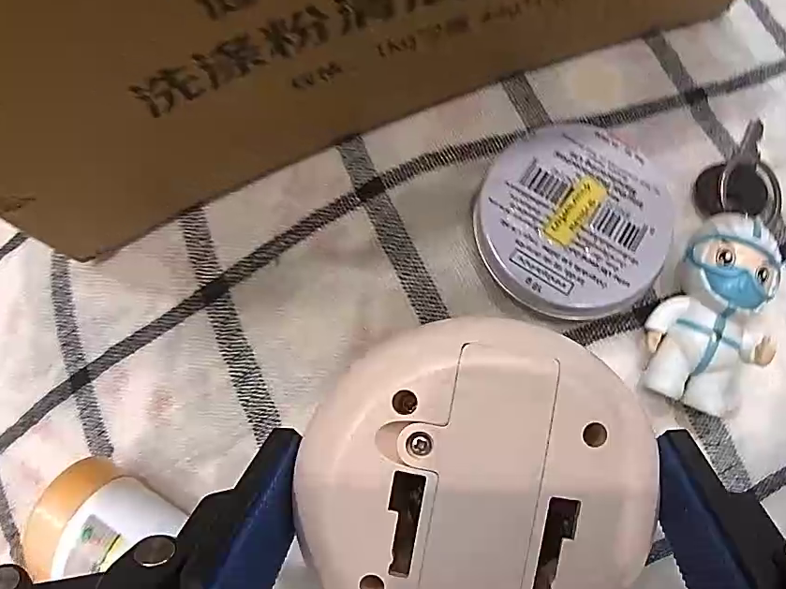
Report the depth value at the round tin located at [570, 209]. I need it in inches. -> 5.4 inches
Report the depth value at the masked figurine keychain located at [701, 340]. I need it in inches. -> 5.2 inches
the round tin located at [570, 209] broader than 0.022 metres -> Yes
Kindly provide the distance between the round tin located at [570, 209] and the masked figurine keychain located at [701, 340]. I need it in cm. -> 4.5 centimetres
